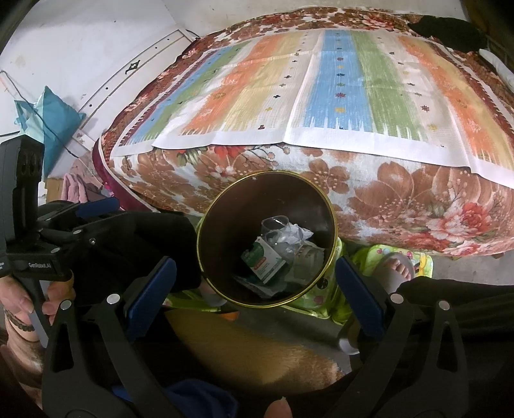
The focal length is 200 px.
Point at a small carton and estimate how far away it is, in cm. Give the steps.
Pixel: (261, 258)
Endpoints: (252, 270), (273, 249)
Apparent span = √((273 - 252)² + (270 - 249)²) = 30 px
Actual span ≈ 6.9 cm
Distance = focal length · actual span / apparent span = 200 · 6.9 / 30 = 46.0 cm
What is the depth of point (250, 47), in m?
0.714
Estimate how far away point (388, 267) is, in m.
0.382
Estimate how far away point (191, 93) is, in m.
0.589
